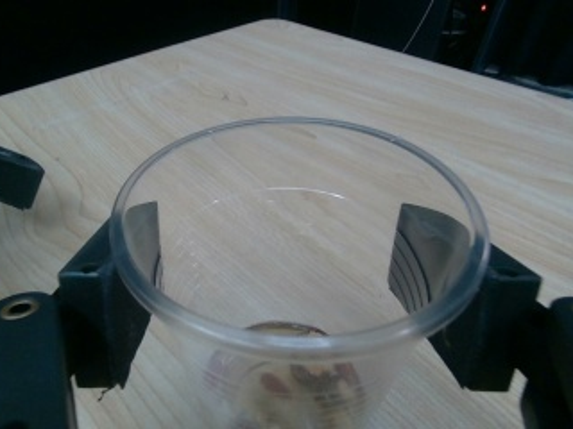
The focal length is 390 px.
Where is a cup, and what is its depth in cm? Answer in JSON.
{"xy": [273, 294], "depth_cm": 16.0}
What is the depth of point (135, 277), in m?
0.067
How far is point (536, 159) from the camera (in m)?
0.252
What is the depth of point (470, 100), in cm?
31.6
